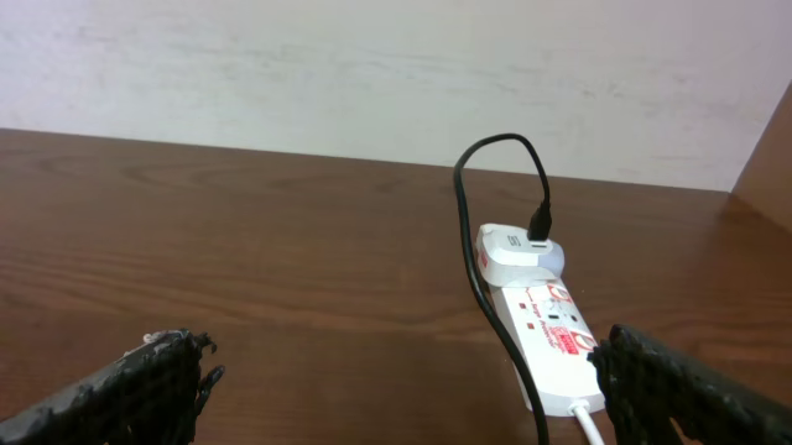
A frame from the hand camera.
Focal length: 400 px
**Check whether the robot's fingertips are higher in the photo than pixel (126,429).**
Yes.

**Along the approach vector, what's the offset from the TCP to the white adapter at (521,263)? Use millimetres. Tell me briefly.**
222 millimeters or so.

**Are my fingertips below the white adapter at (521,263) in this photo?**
Yes.

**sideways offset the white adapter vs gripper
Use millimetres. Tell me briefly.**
About 108 millimeters right, I think.

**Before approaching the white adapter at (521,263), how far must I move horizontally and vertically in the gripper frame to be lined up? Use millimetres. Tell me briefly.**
The gripper should go 108 millimeters right and 103 millimeters down.

